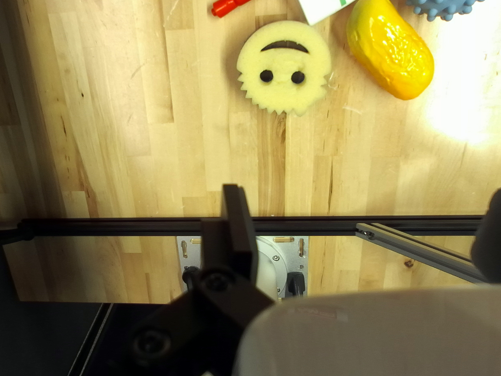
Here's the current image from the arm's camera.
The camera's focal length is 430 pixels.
Question: A bar sliding in from the left side of the image would reach which one last, the mango or the yellow smiley sponge? Answer in JSON.
Answer: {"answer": "the mango"}

Question: If a finger tracing straight across the picture must touch the yellow smiley sponge before the mango, does it start from the left or right? Answer in JSON.
Answer: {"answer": "left"}

